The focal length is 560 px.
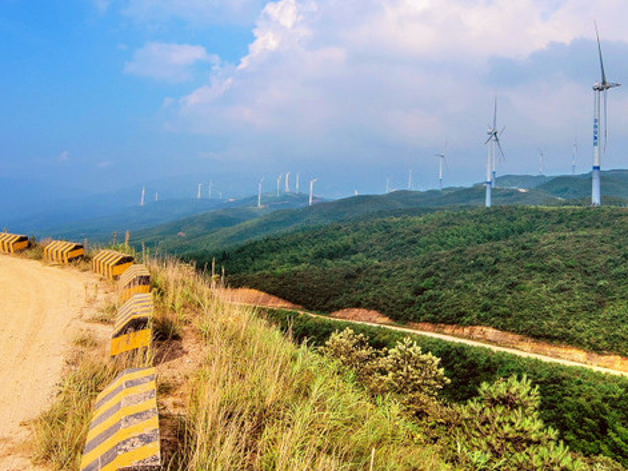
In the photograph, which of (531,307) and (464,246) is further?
(464,246)

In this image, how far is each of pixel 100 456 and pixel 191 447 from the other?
168 centimetres

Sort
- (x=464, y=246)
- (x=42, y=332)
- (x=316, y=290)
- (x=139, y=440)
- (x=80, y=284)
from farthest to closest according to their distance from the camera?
(x=464, y=246)
(x=316, y=290)
(x=80, y=284)
(x=42, y=332)
(x=139, y=440)

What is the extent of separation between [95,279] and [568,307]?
116 ft

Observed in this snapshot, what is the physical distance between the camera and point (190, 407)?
26.0 feet

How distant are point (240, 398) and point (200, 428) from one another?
118cm

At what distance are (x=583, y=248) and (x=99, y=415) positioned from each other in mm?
55498

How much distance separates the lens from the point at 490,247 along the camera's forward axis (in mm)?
60199

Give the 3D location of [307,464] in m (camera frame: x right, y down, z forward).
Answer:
(0.04, 2.26, 6.01)

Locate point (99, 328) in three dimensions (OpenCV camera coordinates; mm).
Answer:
(-4032, 1754, 12206)

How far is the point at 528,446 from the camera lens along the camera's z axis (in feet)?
57.3

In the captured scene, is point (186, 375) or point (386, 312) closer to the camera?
point (186, 375)

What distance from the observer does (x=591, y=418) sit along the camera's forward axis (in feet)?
82.0

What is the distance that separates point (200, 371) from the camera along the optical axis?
366 inches

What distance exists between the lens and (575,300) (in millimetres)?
42691

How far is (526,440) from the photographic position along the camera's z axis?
17.9 m

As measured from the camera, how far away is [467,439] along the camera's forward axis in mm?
16730

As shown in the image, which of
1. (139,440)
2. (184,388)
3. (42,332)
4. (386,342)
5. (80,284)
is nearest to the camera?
(139,440)

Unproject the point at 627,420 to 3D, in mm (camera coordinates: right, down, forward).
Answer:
(14453, 8330, 24706)

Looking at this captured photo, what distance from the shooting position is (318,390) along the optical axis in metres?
9.03

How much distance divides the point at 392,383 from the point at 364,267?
45.4m

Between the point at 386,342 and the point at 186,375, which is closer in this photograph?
the point at 186,375

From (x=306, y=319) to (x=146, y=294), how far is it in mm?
33563
